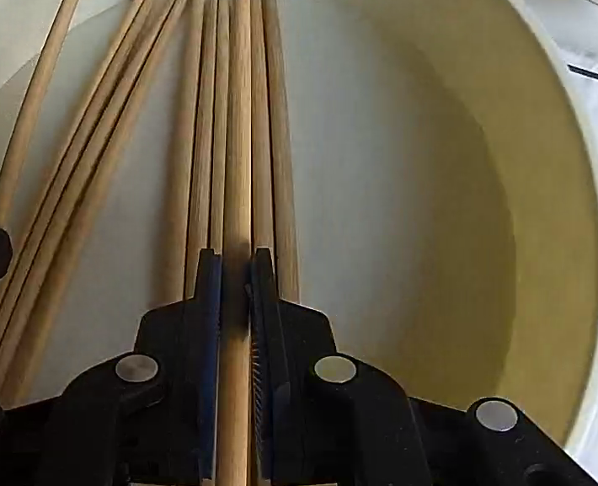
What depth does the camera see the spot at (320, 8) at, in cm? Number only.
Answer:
19.8
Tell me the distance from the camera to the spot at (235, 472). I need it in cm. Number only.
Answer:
11.3
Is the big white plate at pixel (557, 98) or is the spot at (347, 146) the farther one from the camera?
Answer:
spot at (347, 146)
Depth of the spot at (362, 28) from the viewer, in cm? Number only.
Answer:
19.3
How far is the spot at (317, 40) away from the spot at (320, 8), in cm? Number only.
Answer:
1.5
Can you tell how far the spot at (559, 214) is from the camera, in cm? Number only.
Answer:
13.0
